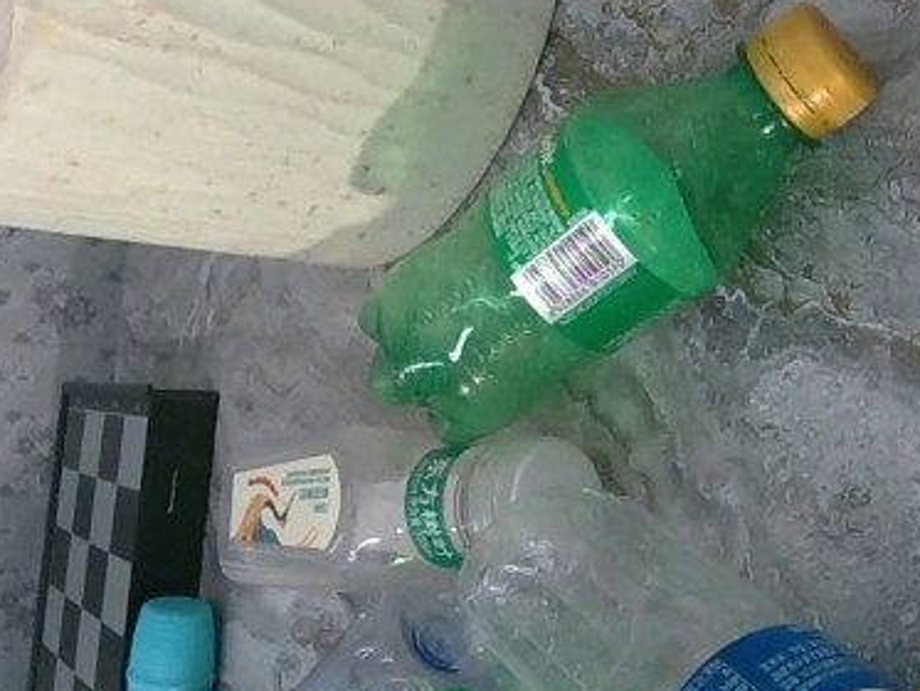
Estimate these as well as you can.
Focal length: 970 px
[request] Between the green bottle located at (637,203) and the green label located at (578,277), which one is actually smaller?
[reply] The green label.
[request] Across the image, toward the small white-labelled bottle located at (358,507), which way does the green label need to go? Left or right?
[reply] Left.
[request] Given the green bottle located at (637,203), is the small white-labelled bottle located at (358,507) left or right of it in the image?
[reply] Left.
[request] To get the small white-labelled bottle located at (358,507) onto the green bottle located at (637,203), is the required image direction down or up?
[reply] Up.
